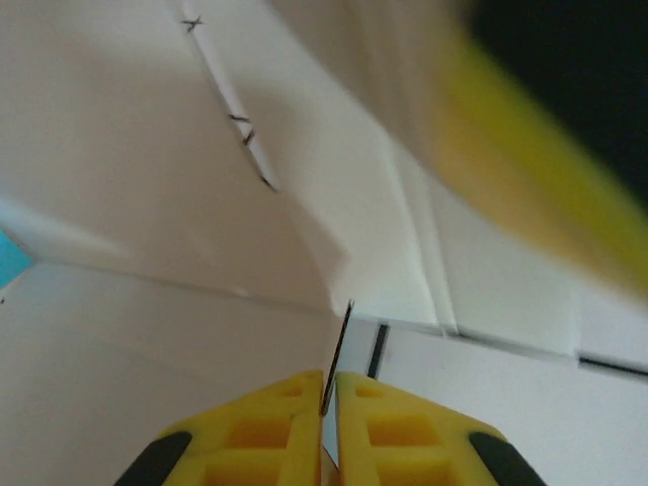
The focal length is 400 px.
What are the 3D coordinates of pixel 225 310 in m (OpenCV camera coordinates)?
(-0.041, 0.028, 0.170)

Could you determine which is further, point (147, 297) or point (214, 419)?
point (147, 297)

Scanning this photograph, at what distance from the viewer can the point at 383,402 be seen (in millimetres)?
74

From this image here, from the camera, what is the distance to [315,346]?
0.152 metres

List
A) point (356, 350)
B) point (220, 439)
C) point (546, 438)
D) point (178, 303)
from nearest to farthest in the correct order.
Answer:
point (220, 439) < point (546, 438) < point (356, 350) < point (178, 303)

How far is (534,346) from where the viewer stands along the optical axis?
0.446 feet

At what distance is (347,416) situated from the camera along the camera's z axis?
69 mm

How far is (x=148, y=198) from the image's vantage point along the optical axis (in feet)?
0.435

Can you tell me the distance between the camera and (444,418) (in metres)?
0.068

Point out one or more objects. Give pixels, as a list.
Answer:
- box (152, 182)

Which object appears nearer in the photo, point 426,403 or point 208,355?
point 426,403

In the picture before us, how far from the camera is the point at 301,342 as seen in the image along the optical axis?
15.5 centimetres

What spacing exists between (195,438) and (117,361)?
12.7 centimetres

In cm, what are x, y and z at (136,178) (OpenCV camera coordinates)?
(-5.9, -2.1, 12.6)

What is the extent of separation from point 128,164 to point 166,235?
0.035 metres

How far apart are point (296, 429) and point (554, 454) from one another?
98 millimetres

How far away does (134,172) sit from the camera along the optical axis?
0.123m

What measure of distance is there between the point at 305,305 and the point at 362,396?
84mm
